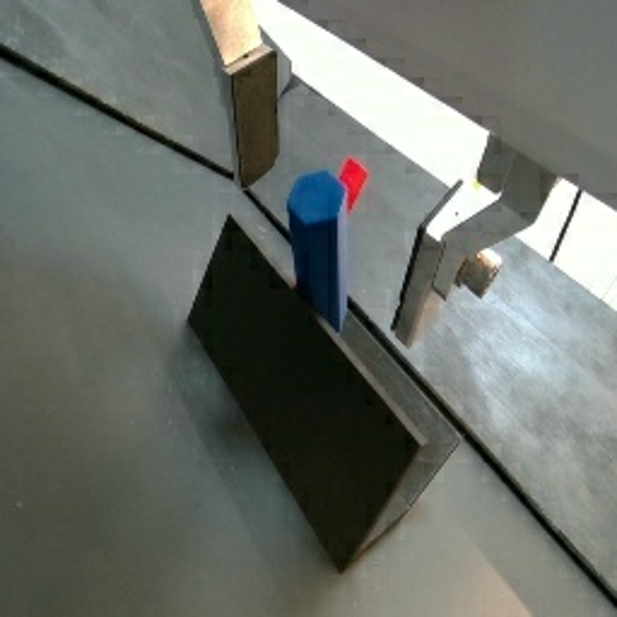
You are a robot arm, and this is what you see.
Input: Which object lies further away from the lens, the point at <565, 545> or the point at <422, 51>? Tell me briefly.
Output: My answer is the point at <565, 545>.
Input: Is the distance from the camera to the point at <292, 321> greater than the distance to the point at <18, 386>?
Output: Yes.
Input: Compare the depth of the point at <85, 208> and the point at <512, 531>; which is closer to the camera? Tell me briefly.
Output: The nearer one is the point at <85, 208>.
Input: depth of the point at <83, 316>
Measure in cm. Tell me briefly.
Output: Depth: 15.3 cm.
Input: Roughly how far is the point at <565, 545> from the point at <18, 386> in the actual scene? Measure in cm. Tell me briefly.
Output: Around 35.5 cm.
